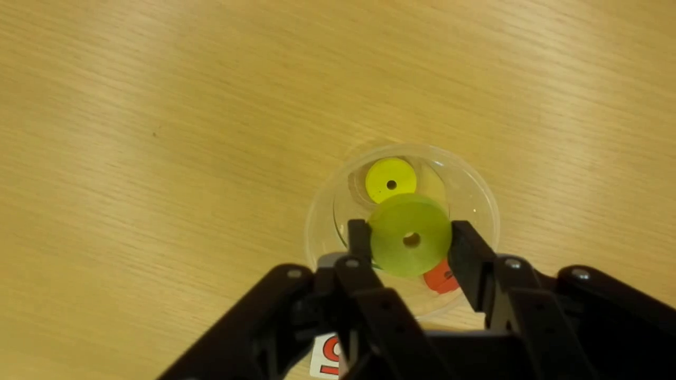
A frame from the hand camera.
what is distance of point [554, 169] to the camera It's 28.8 centimetres away.
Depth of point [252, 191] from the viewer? Roughly 29.8 centimetres.
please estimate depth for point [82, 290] Close to 32.8 centimetres.
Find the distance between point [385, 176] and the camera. 28.0 centimetres from the camera.
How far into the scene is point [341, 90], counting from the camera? I'd say 27.4 centimetres.
